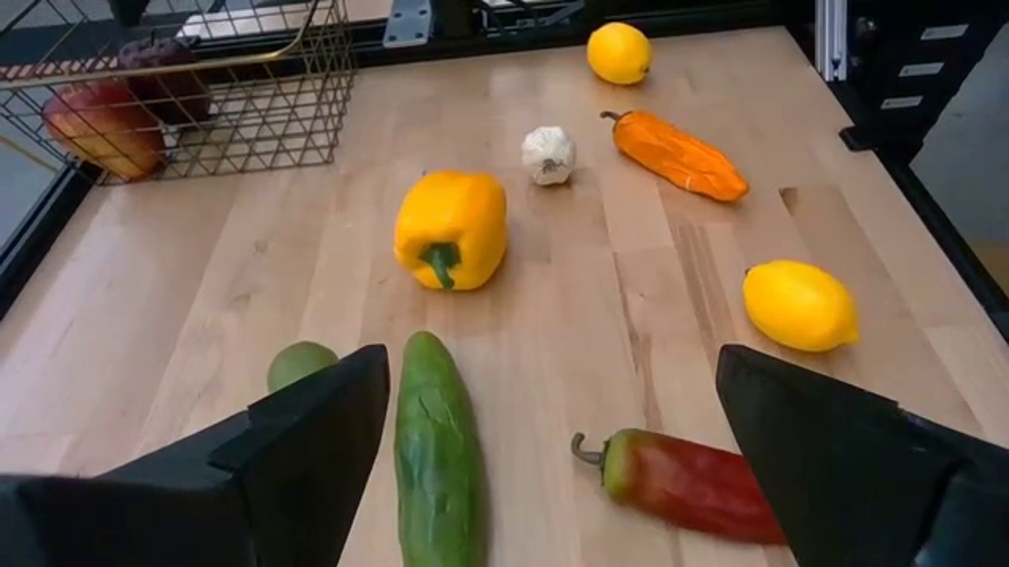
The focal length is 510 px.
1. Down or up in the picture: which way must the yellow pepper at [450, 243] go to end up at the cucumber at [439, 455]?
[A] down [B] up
A
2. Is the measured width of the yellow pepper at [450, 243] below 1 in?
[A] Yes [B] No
B
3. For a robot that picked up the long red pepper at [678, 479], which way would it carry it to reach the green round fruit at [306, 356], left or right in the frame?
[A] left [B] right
A
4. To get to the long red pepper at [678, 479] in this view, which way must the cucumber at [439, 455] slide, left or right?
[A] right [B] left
A
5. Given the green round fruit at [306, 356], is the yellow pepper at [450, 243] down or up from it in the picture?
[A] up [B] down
A
